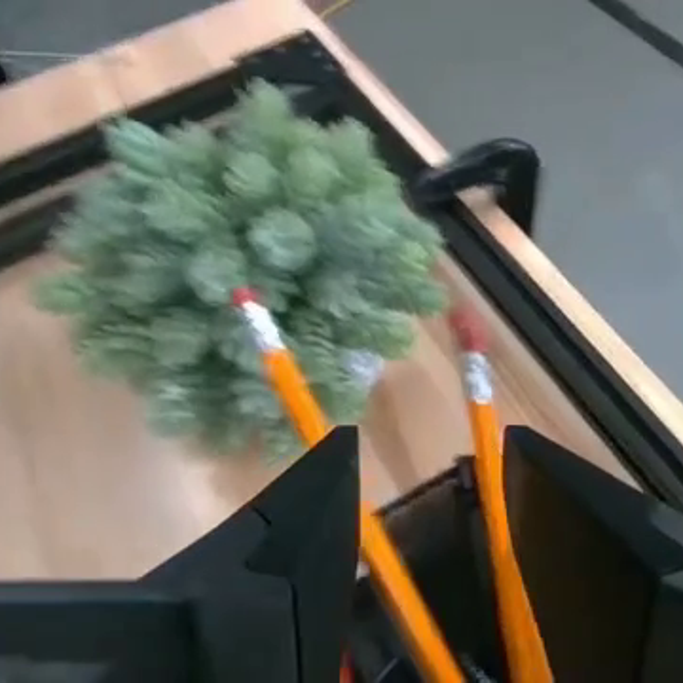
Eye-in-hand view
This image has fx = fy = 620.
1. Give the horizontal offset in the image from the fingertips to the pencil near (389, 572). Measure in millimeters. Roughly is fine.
The horizontal offset in the image from the tool tip to the pencil near (389, 572) is 8 millimetres to the left.
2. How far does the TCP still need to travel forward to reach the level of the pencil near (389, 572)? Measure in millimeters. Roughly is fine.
The remaining forward travel before the fingers are even with the pencil near (389, 572) is 43 millimetres.
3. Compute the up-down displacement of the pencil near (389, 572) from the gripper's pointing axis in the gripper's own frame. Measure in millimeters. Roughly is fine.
The gripper-frame vertical offset from the gripper line to the pencil near (389, 572) comes out to 64 millimetres down.
